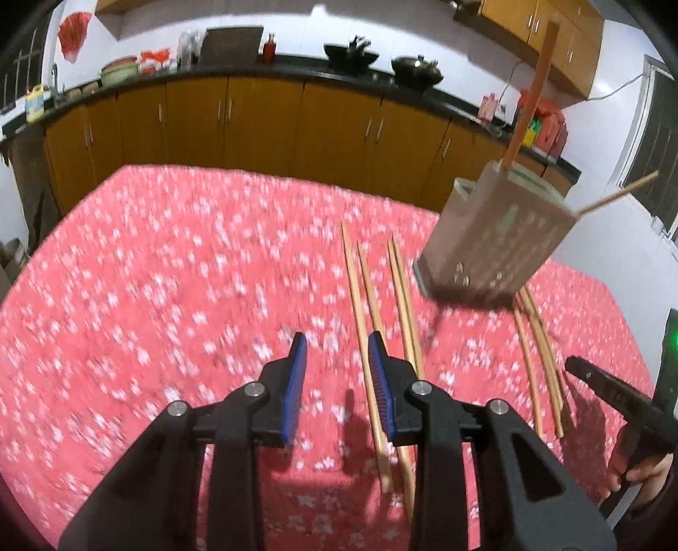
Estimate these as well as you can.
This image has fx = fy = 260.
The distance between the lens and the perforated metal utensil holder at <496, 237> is 19 cm.
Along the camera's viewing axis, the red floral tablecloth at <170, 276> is 19 cm out.
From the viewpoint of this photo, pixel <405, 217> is 34 cm away.
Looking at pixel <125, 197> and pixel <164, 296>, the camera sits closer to pixel <164, 296>.
